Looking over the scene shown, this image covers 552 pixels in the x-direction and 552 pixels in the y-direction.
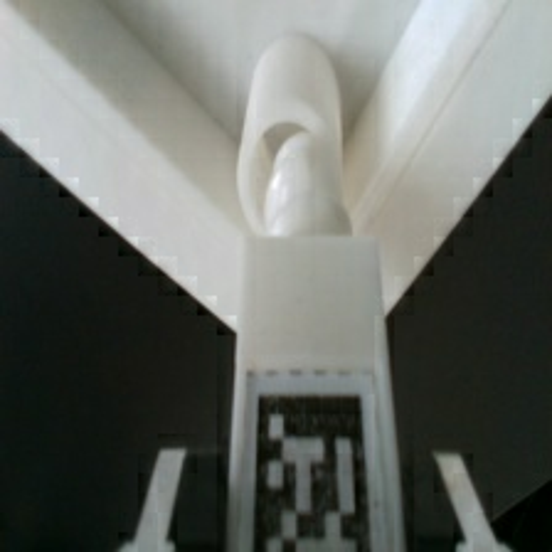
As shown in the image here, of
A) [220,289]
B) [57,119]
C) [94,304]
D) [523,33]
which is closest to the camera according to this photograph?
[523,33]

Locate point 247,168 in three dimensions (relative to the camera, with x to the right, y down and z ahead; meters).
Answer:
(-0.010, -0.018, 0.119)

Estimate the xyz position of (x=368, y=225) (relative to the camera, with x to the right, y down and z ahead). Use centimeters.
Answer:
(2.8, -0.8, 12.4)

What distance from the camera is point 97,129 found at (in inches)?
4.78

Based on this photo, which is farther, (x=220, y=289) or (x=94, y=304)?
(x=94, y=304)

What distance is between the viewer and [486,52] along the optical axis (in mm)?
100

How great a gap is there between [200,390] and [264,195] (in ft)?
0.37

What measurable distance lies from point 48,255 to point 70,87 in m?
0.09

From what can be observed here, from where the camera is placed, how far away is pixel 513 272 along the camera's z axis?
6.43 inches

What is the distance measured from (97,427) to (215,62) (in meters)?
0.17

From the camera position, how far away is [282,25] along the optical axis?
12.8 cm

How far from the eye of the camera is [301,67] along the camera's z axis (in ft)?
0.39

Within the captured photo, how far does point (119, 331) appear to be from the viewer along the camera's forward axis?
0.672 ft

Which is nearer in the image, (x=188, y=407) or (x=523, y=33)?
(x=523, y=33)

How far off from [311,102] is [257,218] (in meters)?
0.03

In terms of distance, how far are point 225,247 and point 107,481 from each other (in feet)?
0.63

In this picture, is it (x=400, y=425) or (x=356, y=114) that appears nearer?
(x=356, y=114)

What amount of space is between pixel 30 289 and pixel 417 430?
207 millimetres

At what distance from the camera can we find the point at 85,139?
123 mm

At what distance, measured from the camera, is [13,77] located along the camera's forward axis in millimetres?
117

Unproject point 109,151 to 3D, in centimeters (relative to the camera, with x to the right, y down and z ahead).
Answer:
(-5.4, -2.1, 12.4)

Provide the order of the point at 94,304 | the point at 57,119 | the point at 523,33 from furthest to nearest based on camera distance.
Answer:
the point at 94,304 → the point at 57,119 → the point at 523,33

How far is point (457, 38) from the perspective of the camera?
100 mm
